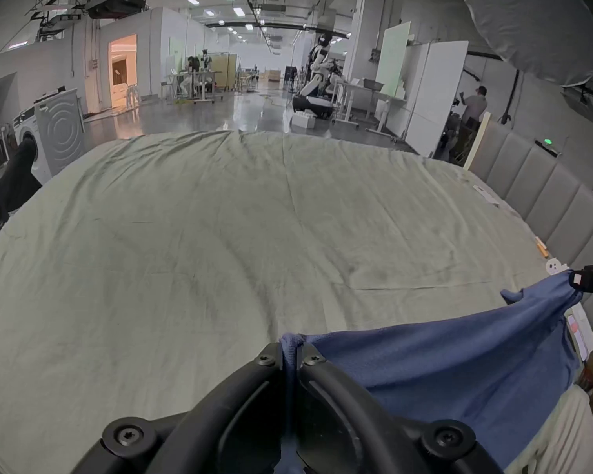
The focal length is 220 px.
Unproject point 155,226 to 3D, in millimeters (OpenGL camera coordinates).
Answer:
(-254, 21, -351)

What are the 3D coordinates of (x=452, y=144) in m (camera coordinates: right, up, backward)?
(3.320, 2.007, -3.753)

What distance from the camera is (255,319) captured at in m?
0.26

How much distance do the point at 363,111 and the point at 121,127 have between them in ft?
16.99

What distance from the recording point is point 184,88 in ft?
15.08

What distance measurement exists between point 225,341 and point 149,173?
20.16 inches

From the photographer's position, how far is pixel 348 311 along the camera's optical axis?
28.2cm

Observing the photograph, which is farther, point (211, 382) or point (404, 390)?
point (211, 382)

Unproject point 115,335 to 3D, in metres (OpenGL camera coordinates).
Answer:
(-0.224, -0.119, -0.197)

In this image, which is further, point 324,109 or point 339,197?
point 324,109

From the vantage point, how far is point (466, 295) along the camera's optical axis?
330 mm

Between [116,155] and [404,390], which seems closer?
[404,390]

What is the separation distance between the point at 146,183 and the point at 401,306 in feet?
1.97

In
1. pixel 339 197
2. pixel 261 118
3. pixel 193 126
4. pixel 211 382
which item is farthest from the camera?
pixel 261 118

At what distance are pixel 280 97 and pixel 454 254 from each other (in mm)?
5856

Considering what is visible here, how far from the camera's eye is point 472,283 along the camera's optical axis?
0.36 m

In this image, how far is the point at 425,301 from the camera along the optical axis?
31.1 cm

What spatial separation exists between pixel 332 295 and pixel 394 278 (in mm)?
120

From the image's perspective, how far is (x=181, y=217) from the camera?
38.0 centimetres

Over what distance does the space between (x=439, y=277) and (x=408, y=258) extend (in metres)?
0.07

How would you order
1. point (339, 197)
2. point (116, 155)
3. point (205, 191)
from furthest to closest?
point (116, 155) > point (339, 197) > point (205, 191)

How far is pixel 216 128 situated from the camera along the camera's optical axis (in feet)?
9.05

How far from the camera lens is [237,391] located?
0.205 feet
